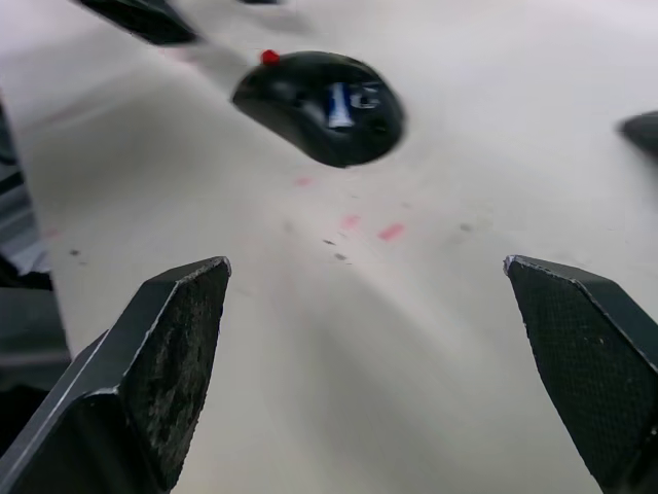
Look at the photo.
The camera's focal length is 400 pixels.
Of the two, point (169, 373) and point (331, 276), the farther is point (331, 276).
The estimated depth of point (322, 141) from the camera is 22.8 cm.
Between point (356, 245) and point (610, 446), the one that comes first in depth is point (610, 446).
